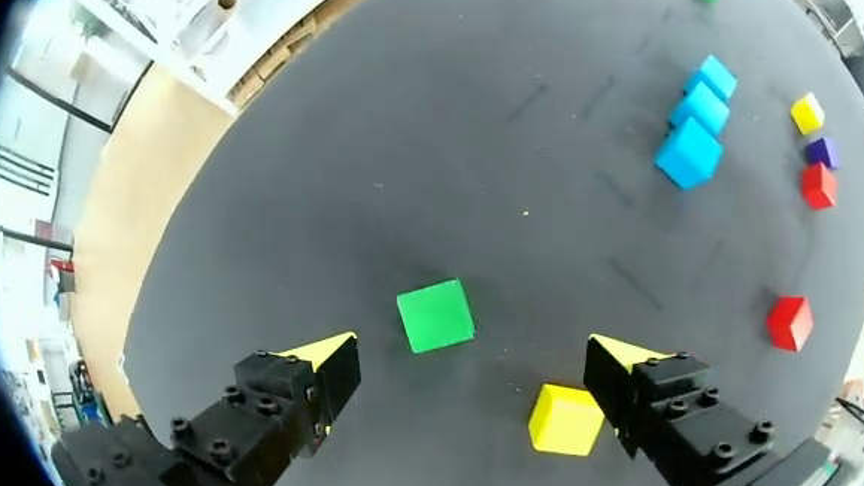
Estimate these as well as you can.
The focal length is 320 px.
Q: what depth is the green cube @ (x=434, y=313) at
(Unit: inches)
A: around 5.7 inches
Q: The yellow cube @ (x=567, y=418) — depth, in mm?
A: around 131 millimeters
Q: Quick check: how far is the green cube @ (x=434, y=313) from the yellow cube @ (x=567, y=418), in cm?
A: around 8.7 centimeters
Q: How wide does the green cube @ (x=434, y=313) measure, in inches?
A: around 1.3 inches
